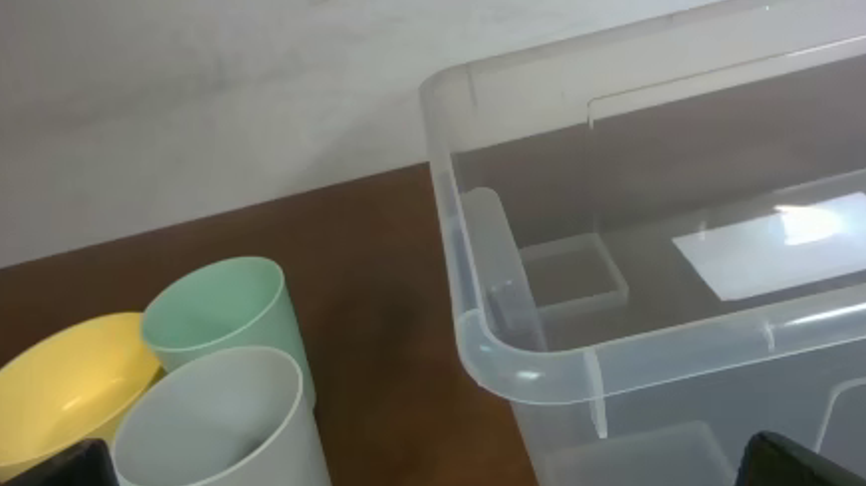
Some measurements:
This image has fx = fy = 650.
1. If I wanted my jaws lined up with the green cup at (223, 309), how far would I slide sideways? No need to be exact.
left: 12 centimeters
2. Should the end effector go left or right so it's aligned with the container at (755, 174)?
right
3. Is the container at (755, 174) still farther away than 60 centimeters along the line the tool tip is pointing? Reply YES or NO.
NO
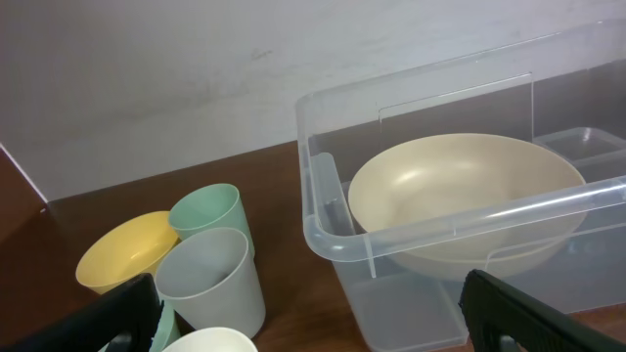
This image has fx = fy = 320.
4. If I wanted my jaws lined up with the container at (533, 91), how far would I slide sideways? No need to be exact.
right: 27 centimeters
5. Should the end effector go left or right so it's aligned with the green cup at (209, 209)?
left
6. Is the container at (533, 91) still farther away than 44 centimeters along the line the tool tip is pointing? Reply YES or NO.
NO
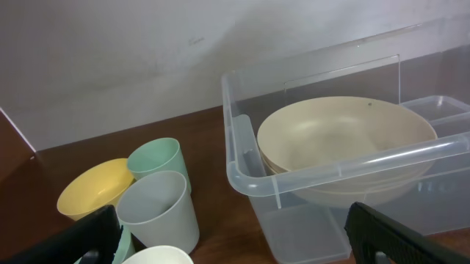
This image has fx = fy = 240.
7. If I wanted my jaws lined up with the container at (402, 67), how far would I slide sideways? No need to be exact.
right: 27 centimeters
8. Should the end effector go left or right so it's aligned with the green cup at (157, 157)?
left
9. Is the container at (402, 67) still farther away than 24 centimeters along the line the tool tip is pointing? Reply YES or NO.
YES
